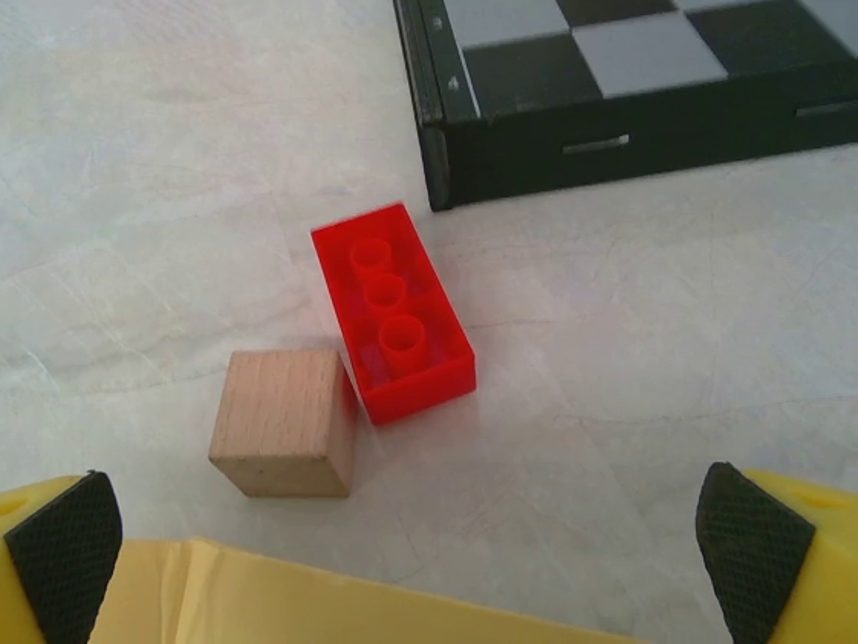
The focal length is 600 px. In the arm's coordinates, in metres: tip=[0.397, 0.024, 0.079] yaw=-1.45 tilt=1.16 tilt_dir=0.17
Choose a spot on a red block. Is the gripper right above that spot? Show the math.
Red block: at (393, 311)
Spot straight below the gripper: (439, 598)
Gap right in the image ≈ -0.008 m
Gap up in the image ≈ 0.068 m
Image right, in the arm's axes = (cos(yaw), sin(yaw)) = (cos(-1.45), sin(-1.45)) = (0.121, -0.993)
Image up, in the arm's axes = (-sin(yaw), cos(yaw)) = (0.993, 0.121)
Move = gap right · image right + gap up · image up = -0.008 · (0.121, -0.993) + 0.068 · (0.993, 0.121) = (0.067, 0.016) m
Goal = tip + move = (0.397, 0.024) + (0.067, 0.016) = (0.464, 0.040) m
Distance to move = √(0.067² + 0.016²) = 0.069 m
Lined up (within 0.02 m)? 0.069 ≥ 0.02, so no
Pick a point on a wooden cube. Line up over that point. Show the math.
Wooden cube: at (283, 422)
Spot straight below the gripper: (439, 598)
Gap right in the image ≈ -0.034 m
Gap up in the image ≈ 0.034 m
Image right, in the arm's axes = (cos(yaw), sin(yaw)) = (cos(-1.45), sin(-1.45)) = (0.121, -0.993)
Image up, in the arm's axes = (-sin(yaw), cos(yaw)) = (0.993, 0.121)
Move = gap right · image right + gap up · image up = -0.034 · (0.121, -0.993) + 0.034 · (0.993, 0.121) = (0.030, 0.038) m
Goal = tip + move = (0.397, 0.024) + (0.030, 0.038) = (0.427, 0.062) m
Distance to move = √(0.030² + 0.038²) = 0.048 m
Lined up before the move (within 0.02 m)? 0.048 ≥ 0.02, so no
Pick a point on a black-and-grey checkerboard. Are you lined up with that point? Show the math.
Black-and-grey checkerboard: at (650, 32)
Spot straight below the gripper: (439, 598)
Gap right in the image ≈ 0.086 m
Gap up in the image ≈ 0.166 m
Image right, in the arm's axes = (cos(yaw), sin(yaw)) = (cos(-1.45), sin(-1.45)) = (0.121, -0.993)
Image up, in the arm's axes = (-sin(yaw), cos(yaw)) = (0.993, 0.121)
Move = gap right · image right + gap up · image up = 0.086 · (0.121, -0.993) + 0.166 · (0.993, 0.121) = (0.175, -0.065) m
Goal = tip + move = (0.397, 0.024) + (0.175, -0.065) = (0.572, -0.041) m
Distance to move = √(0.175² + (-0.065)²) = 0.187 m
Lined up (within 0.02 m)? 0.187 ≥ 0.02, so no
